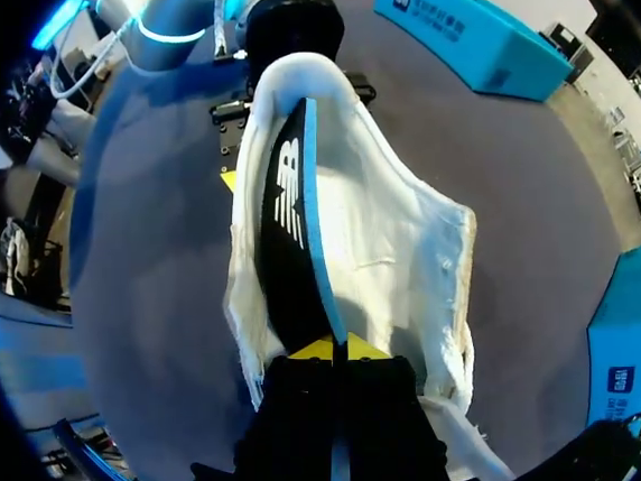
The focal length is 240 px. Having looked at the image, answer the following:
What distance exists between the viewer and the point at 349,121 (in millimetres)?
120

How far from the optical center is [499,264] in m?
0.181

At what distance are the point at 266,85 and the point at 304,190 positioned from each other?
0.190 ft

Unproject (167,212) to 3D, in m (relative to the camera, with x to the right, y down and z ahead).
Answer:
(-0.149, -0.028, 0.194)

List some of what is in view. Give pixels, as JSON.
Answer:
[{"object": "insole", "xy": [286, 230]}, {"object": "shoe", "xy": [410, 253]}]

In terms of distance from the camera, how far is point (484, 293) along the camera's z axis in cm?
17.3

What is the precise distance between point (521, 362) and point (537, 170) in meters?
0.261

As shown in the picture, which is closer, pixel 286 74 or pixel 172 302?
pixel 286 74

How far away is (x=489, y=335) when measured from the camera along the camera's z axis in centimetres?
16.1

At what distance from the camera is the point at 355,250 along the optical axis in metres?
0.147

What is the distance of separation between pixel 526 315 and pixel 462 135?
0.219m

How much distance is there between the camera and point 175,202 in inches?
7.74

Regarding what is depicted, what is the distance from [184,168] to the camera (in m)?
0.208

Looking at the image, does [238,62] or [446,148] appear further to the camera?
[238,62]

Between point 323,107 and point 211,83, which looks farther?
point 211,83

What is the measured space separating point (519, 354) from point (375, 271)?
19.0 cm

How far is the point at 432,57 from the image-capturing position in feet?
0.924

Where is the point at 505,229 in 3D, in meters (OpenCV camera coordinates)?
(0.193, -0.014, 0.191)
